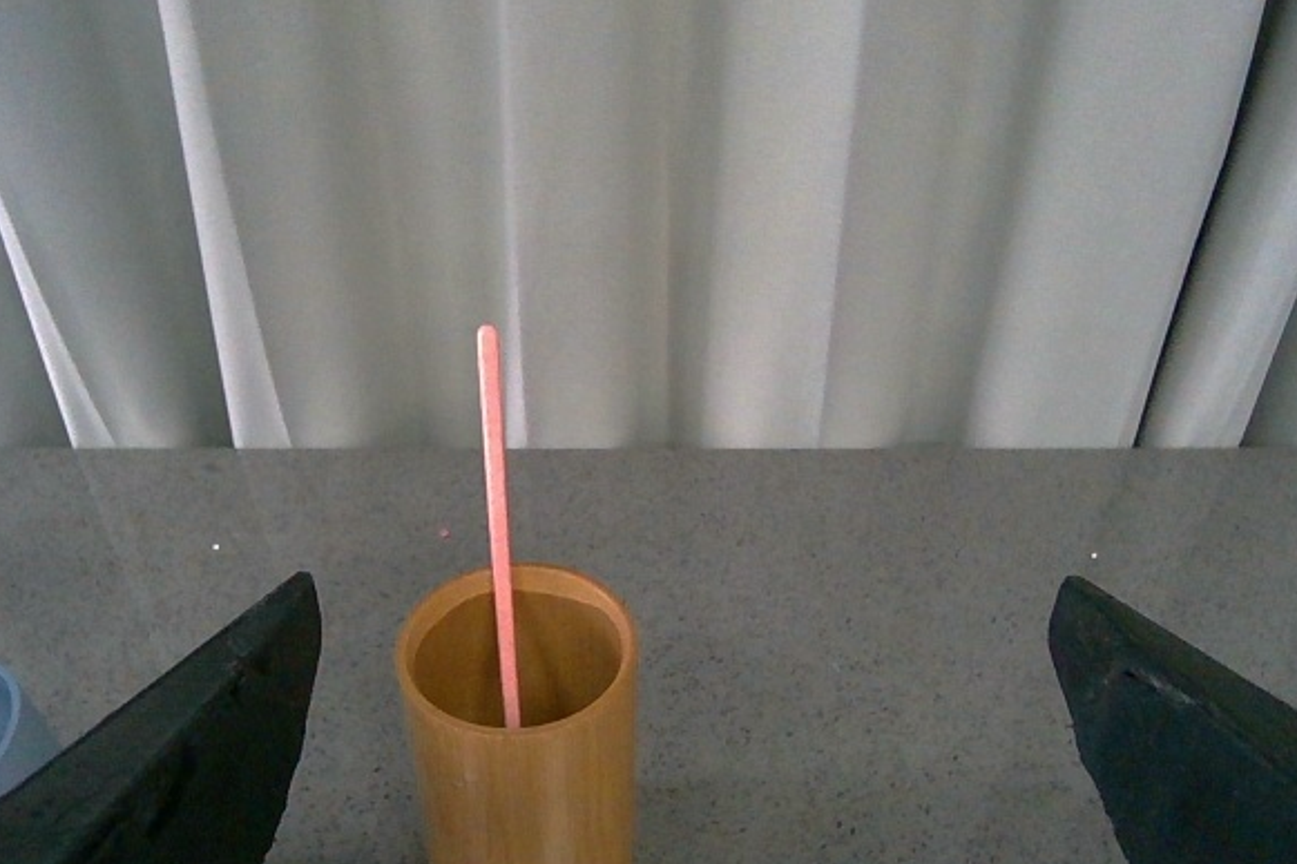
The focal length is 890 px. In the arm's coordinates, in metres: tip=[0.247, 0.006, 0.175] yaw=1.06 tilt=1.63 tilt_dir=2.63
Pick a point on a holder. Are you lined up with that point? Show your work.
Holder: pixel (521, 791)
Going straight down, the gripper lands: below the image
Offset right in the image ≈ -0.035 m
Offset up in the image ≈ 0.113 m
Image right, in the arm's axes = (cos(yaw), sin(yaw)) = (cos(1.06), sin(1.06)) = (0.489, 0.872)
Image up, in the arm's axes = (-sin(yaw), cos(yaw)) = (-0.872, 0.489)
Move = offset right × image right + offset up × image up = -0.035 × (0.489, 0.872) + 0.113 × (-0.872, 0.489) = (-0.116, 0.025) m
Goal = tip + move = (0.247, 0.006) + (-0.116, 0.025) = (0.131, 0.031) m
Length of the move = √((-0.116)² + 0.025²) = 0.119 m
Lined up (within 0.02 m)? 0.119 ≥ 0.02, so no
